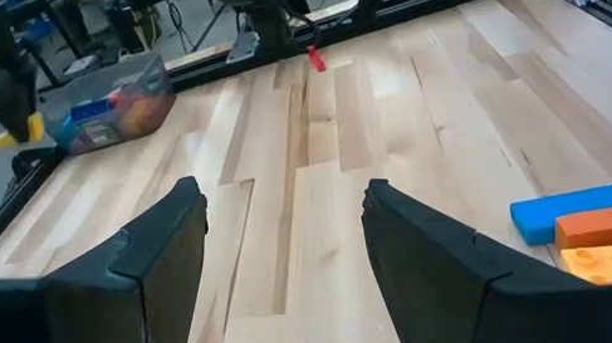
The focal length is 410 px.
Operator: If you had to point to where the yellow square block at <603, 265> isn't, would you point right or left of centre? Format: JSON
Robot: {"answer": "left"}
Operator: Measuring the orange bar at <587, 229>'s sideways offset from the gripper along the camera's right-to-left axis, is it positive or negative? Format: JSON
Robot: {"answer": "negative"}
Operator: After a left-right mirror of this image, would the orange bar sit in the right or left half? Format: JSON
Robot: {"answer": "left"}
